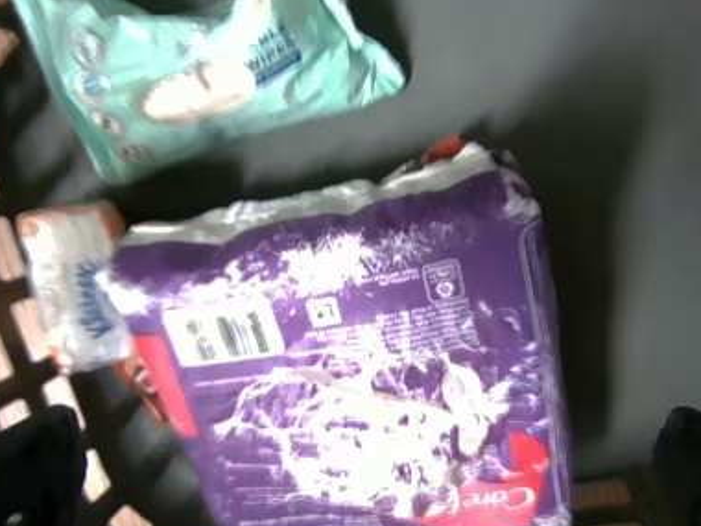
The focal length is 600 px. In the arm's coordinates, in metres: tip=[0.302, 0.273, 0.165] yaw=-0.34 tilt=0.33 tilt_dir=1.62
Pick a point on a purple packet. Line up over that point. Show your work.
Purple packet: pixel (338, 310)
Where the gripper would land: (397, 314)
Error right in the image ≈ -0.017 m
Error up in the image ≈ 0.000 m
Image right, in the arm's axes = (cos(yaw), sin(yaw)) = (cos(-0.34), sin(-0.34)) = (0.943, -0.333)
Image up, in the arm's axes = (-sin(yaw), cos(yaw)) = (0.333, 0.943)
Move = error right × image right + error up × image up = -0.017 × (0.943, -0.333) + 0.000 × (0.333, 0.943) = (-0.016, 0.006) m
Target = tip + move = (0.302, 0.273) + (-0.016, 0.006) = (0.286, 0.279) m
Length of the move = √((-0.016)² + 0.006²) = 0.017 m
Lined up already (within 0.02 m)? 0.017 < 0.02, so yes
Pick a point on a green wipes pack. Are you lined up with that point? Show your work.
Green wipes pack: pixel (170, 83)
Where the gripper would land: (397, 314)
Error right in the image ≈ -0.082 m
Error up in the image ≈ 0.066 m
Image right, in the arm's axes = (cos(yaw), sin(yaw)) = (cos(-0.34), sin(-0.34)) = (0.943, -0.333)
Image up, in the arm's axes = (-sin(yaw), cos(yaw)) = (0.333, 0.943)
Move = error right × image right + error up × image up = -0.082 × (0.943, -0.333) + 0.066 × (0.333, 0.943) = (-0.055, 0.090) m
Target = tip + move = (0.302, 0.273) + (-0.055, 0.090) = (0.247, 0.363) m
Length of the move = √((-0.055)² + 0.090²) = 0.105 m
Lined up (within 0.02 m)? 0.105 ≥ 0.02, so no
